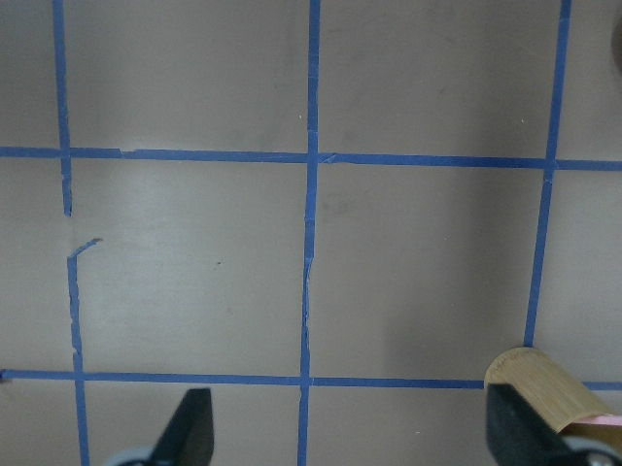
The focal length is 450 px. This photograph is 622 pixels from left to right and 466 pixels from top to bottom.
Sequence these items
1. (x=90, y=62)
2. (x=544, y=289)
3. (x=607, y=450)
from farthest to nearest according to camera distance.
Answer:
(x=544, y=289) > (x=90, y=62) > (x=607, y=450)

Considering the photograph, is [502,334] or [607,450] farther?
[502,334]

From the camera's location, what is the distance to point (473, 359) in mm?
491

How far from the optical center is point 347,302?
0.478 m

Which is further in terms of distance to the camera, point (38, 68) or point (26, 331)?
point (26, 331)

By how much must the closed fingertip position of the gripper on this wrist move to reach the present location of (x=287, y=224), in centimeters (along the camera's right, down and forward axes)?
(-3.8, -6.6, 30.3)

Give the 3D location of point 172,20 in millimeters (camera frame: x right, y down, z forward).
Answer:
(-133, -201, 428)

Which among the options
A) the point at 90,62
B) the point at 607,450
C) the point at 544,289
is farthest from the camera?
the point at 544,289

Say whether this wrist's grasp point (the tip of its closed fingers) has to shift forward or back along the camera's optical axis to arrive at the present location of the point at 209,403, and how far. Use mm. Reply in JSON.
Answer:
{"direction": "back", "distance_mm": 19}

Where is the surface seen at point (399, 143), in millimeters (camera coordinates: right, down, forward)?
(86, -89, 449)

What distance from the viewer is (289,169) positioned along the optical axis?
453 millimetres

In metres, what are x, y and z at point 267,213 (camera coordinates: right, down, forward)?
(-0.046, -0.020, 0.461)

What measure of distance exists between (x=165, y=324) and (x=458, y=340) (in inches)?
12.35

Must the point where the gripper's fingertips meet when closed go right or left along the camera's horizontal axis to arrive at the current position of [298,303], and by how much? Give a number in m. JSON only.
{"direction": "left", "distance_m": 0.027}

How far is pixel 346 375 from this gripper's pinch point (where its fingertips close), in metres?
0.348

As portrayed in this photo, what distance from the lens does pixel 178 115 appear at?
1.454 ft

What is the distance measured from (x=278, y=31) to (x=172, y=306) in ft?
0.975

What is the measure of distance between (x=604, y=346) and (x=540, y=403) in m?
0.151

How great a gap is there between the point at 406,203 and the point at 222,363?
0.856 feet

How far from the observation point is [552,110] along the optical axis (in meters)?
0.444

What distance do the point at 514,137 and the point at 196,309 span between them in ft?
1.211

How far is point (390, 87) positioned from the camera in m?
0.439

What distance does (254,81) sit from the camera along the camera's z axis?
0.438 meters

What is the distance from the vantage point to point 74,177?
454 millimetres

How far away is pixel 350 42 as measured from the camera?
0.432 m

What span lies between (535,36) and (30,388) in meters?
0.638

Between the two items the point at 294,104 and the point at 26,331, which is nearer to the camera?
the point at 294,104
